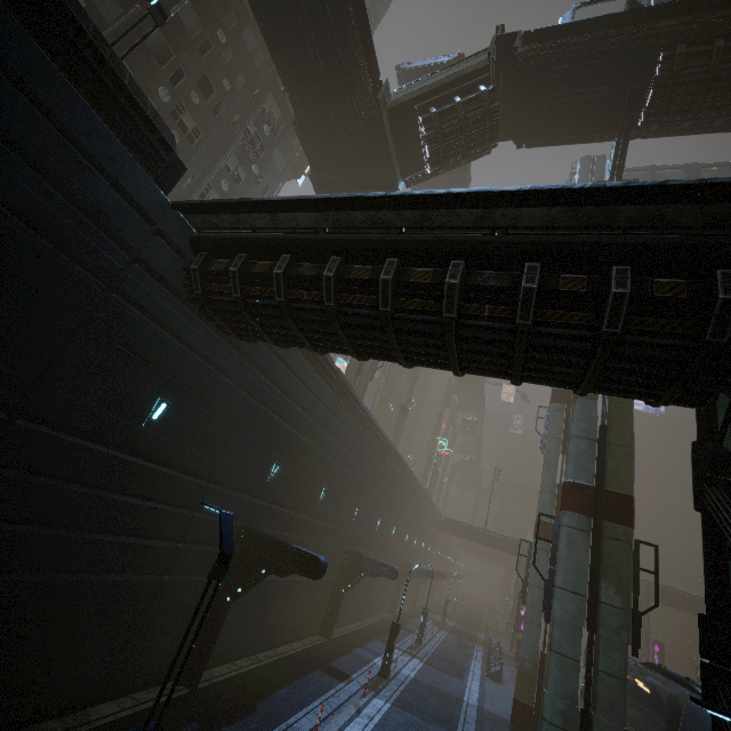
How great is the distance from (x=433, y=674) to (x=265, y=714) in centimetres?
1485

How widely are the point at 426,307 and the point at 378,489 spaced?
77.4 feet

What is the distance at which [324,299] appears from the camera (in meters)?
8.10

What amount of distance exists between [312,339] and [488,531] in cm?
5444

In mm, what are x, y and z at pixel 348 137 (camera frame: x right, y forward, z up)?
(-988, 21797, 13589)

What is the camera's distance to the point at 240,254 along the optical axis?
915 cm

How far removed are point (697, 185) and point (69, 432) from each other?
1282 cm

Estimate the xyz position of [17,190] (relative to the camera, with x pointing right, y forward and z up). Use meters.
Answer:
(-6.33, 6.66, 3.19)

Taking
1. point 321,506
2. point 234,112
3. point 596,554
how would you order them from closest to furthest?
1. point 596,554
2. point 321,506
3. point 234,112

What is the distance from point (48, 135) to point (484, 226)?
337 inches

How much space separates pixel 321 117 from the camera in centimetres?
2122

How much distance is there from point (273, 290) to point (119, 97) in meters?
5.54

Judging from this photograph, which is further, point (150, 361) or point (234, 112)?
point (234, 112)

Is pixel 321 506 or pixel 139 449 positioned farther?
pixel 321 506

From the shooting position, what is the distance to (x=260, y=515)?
1488 cm

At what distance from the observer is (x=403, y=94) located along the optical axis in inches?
801

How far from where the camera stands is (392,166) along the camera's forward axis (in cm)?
2208

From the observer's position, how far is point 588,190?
598cm

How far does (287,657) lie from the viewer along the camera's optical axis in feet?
56.0

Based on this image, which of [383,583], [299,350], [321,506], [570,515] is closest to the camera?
[570,515]

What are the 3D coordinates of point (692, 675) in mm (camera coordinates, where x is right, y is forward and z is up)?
(50333, 56219, -47698)

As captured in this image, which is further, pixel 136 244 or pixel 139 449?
pixel 139 449

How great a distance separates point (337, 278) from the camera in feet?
26.2
